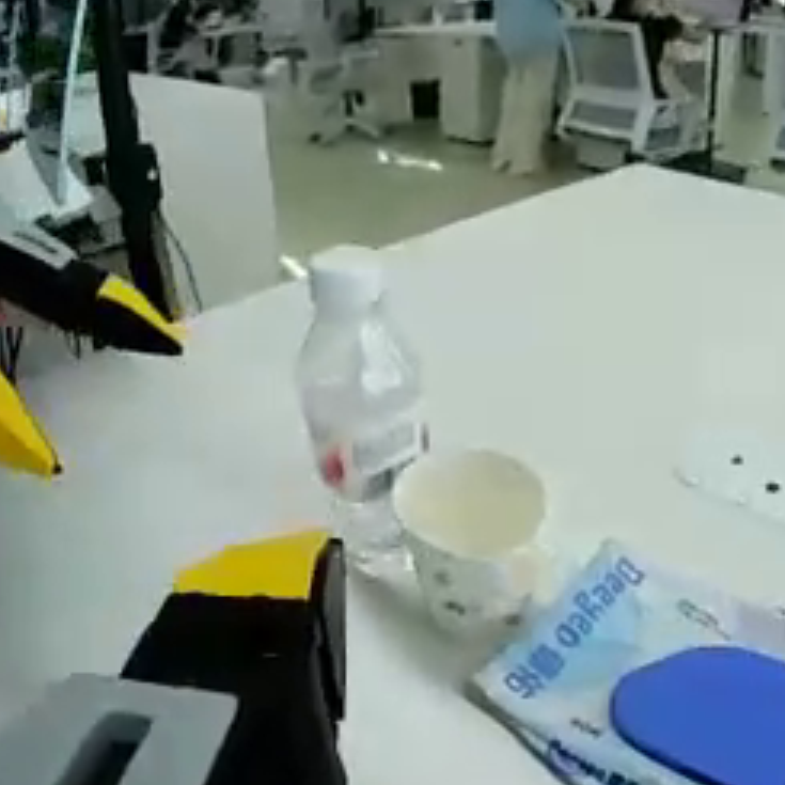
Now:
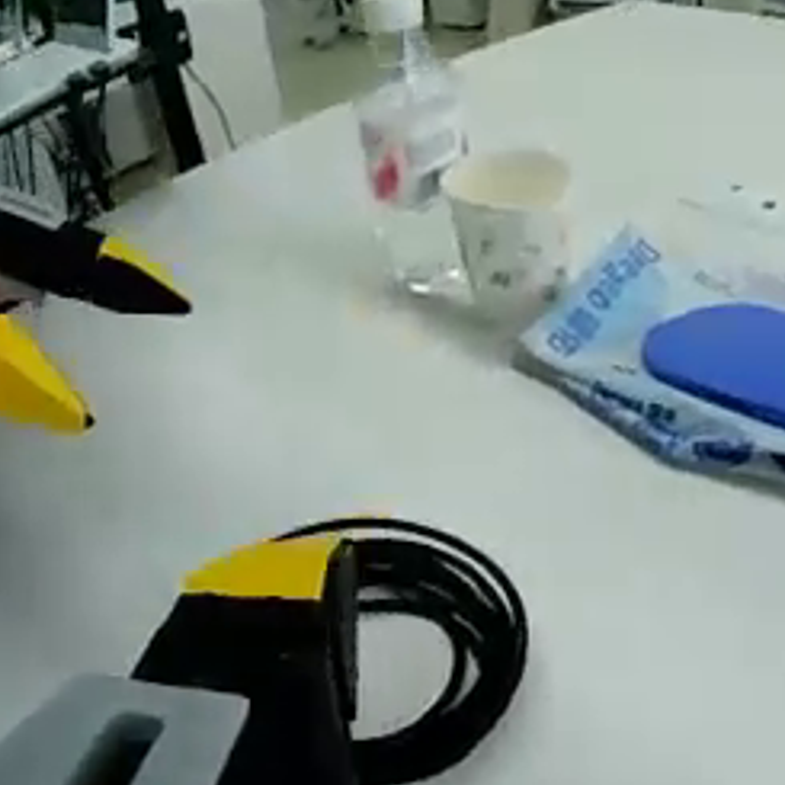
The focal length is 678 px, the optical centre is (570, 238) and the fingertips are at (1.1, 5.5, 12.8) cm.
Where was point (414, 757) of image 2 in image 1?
out of view
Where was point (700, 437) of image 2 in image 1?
out of view
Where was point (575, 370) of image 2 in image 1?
[532, 721]
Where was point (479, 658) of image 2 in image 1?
out of view
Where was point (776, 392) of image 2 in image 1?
[755, 772]
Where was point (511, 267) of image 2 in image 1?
[467, 601]
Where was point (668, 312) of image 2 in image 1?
[644, 655]
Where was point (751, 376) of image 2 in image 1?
[728, 748]
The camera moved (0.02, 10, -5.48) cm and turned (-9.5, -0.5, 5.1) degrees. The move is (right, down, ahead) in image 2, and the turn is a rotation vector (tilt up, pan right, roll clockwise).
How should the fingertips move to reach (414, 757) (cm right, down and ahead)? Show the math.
Match in image 1: out of view, so can't triangulate
Depth ~ 15.4 cm
Right of the camera ~ -4.7 cm
Down from the camera ~ 15.5 cm
Offset = (right, down, depth) - fingertips = (-4.7, 15.5, 15.4) - (1.1, 5.5, 12.8) = (-5.8, 10.0, 2.6) cm
Would closing now pinch that exact spot? no
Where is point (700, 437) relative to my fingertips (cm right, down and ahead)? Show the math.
Match in image 1: out of view, so can't triangulate
Depth ~ 27.3 cm
Right of the camera ~ 5.5 cm
Down from the camera ~ 8.4 cm
Offset = (right, down, depth) - fingertips = (5.5, 8.4, 27.3) - (1.1, 5.5, 12.8) = (4.4, 2.9, 14.5) cm
Would closing now pinch that exact spot? no
